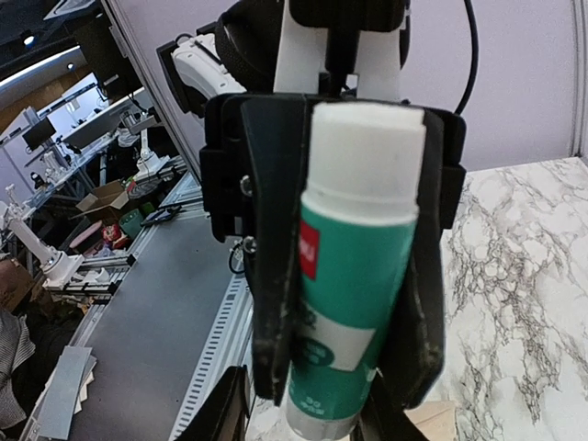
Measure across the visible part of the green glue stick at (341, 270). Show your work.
Real size ≈ 1.7 cm
Edge pixels: (302, 267), (402, 277)
Apparent size = √((402 − 302)² + (277 − 267)²) = 100 px
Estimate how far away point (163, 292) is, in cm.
69.2
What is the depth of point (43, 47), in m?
3.229
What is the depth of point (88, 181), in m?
3.058
